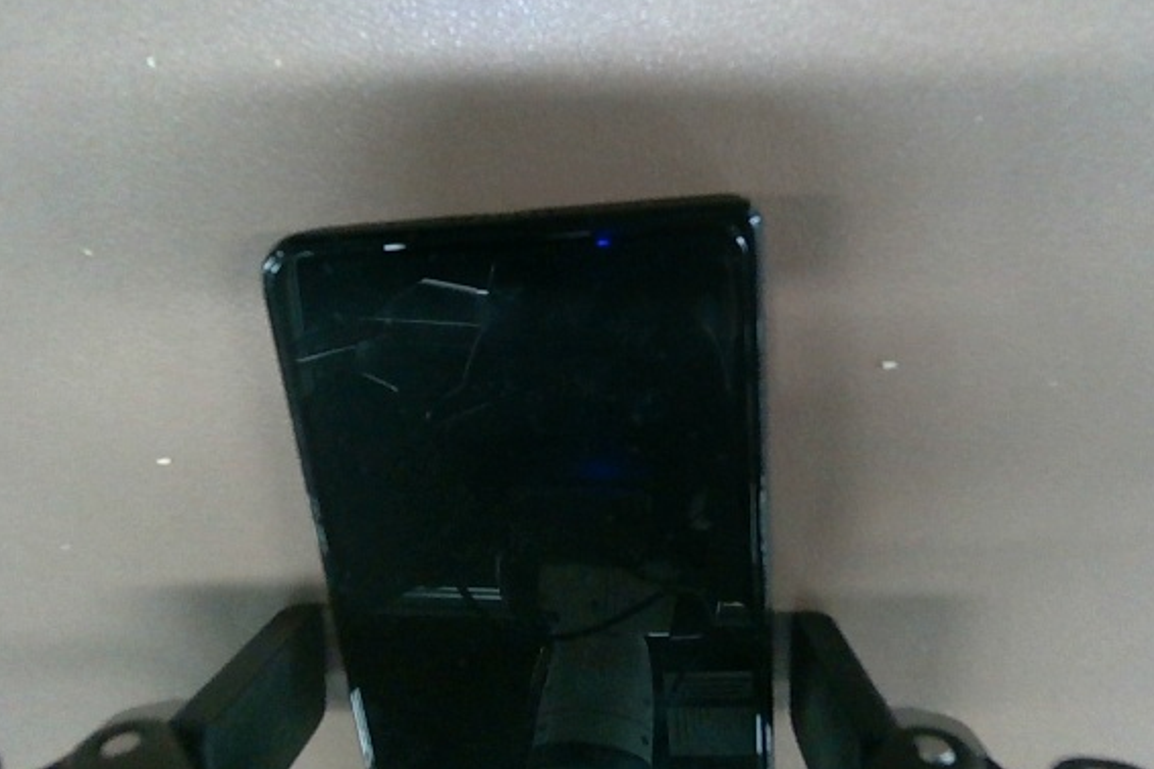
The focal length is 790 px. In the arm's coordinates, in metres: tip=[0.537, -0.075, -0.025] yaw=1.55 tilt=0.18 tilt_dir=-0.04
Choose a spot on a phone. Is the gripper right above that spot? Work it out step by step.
Phone: at (533, 523)
Where the gripper would land: (564, 627)
Error right in the picture ~ -0.002 m
Error up in the picture ~ 0.042 m
Picture right, in the arm's axes = (cos(yaw), sin(yaw)) = (cos(1.55), sin(1.55)) = (0.021, 1.000)
Picture up, in the arm's axes = (-sin(yaw), cos(yaw)) = (-1.000, 0.021)
Move = error right * picture right + error up * picture up = -0.002 * (0.021, 1.000) + 0.042 * (-1.000, 0.021) = (-0.042, -0.001) m
Target = tip + move = (0.537, -0.075) + (-0.042, -0.001) = (0.495, -0.076) m
Length of the move = sqrt((-0.042)**2 + (-0.001)**2) = 0.042 m
Lined up (within 0.02 m)? 0.042 >= 0.02, so no
